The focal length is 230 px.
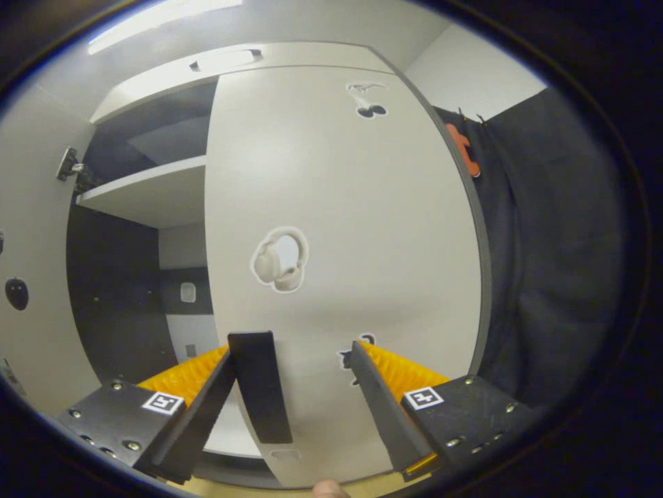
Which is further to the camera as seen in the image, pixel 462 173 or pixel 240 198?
pixel 462 173

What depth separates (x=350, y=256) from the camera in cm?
17.0

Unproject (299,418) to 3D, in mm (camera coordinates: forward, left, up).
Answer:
(144, 19, -172)

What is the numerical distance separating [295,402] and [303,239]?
0.156m

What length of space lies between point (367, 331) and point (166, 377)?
14.7cm

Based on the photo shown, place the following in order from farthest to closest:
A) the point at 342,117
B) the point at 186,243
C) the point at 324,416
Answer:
the point at 186,243
the point at 342,117
the point at 324,416

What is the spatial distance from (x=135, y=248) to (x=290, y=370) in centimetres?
40.9

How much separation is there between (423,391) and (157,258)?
510mm

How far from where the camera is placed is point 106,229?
0.762 ft

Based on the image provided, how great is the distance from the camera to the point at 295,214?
164 mm

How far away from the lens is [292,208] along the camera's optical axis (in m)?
0.164

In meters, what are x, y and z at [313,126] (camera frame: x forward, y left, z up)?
(0.179, 0.011, 0.131)

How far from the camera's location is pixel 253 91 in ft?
0.570

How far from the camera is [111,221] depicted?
0.802 feet

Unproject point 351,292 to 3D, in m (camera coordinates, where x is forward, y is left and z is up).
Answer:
(0.167, -0.016, -0.037)

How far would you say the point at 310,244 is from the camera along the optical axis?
16.4 centimetres

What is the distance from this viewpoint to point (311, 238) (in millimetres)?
165

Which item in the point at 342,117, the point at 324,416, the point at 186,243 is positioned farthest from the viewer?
the point at 186,243

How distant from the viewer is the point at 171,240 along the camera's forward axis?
386 millimetres

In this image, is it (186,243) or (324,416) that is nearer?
(324,416)

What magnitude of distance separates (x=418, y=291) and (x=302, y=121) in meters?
0.204

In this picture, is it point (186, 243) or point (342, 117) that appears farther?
point (186, 243)

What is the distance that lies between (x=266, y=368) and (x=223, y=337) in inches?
1.72
